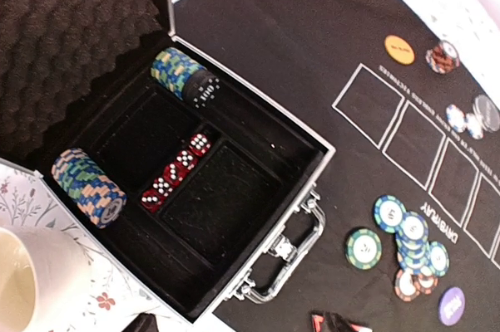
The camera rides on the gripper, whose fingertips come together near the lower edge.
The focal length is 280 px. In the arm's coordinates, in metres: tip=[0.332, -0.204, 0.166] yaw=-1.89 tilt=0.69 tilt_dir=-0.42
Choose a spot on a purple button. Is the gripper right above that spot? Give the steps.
Purple button: pixel (452, 302)
Going straight down, the gripper lands at: (226, 287)
Offset right in the image: about 0.268 m
Offset up in the image: about -0.049 m
Image right, in the arm's axes = (cos(yaw), sin(yaw)) = (cos(-1.89), sin(-1.89)) = (-0.314, -0.949)
Image up, in the arm's axes = (-sin(yaw), cos(yaw)) = (0.949, -0.314)
Move = offset right * image right + offset up * image up = 0.268 * (-0.314, -0.949) + (-0.049) * (0.949, -0.314) = (-0.131, -0.239) m
Target = tip + move = (0.332, -0.204) + (-0.131, -0.239) = (0.201, -0.443) m
Distance to move = sqrt((-0.131)^2 + (-0.239)^2) = 0.273 m
Lined up (within 0.02 m)? 0.273 >= 0.02, so no
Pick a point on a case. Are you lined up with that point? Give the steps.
Case: pixel (191, 252)
Going straight down, the gripper lands at: (226, 287)
Offset right in the image: about -0.029 m
Offset up in the image: about 0.027 m
Image right, in the arm's axes = (cos(yaw), sin(yaw)) = (cos(-1.89), sin(-1.89)) = (-0.314, -0.949)
Image up, in the arm's axes = (-sin(yaw), cos(yaw)) = (0.949, -0.314)
Move = offset right * image right + offset up * image up = -0.029 * (-0.314, -0.949) + 0.027 * (0.949, -0.314) = (0.035, 0.019) m
Target = tip + move = (0.332, -0.204) + (0.035, 0.019) = (0.367, -0.185) m
Distance to move = sqrt(0.035^2 + 0.019^2) = 0.040 m
Lined up (within 0.02 m)? 0.040 >= 0.02, so no
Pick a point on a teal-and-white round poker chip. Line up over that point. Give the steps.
Teal-and-white round poker chip: pixel (388, 209)
Going straight down, the gripper lands at: (226, 287)
Offset right in the image: about 0.172 m
Offset up in the image: about 0.067 m
Image right, in the arm's axes = (cos(yaw), sin(yaw)) = (cos(-1.89), sin(-1.89)) = (-0.314, -0.949)
Image up, in the arm's axes = (-sin(yaw), cos(yaw)) = (0.949, -0.314)
Move = offset right * image right + offset up * image up = 0.172 * (-0.314, -0.949) + 0.067 * (0.949, -0.314) = (0.010, -0.184) m
Target = tip + move = (0.332, -0.204) + (0.010, -0.184) = (0.342, -0.388) m
Distance to move = sqrt(0.010^2 + (-0.184)^2) = 0.184 m
Lined up before moving (within 0.02 m)? 0.184 >= 0.02, so no
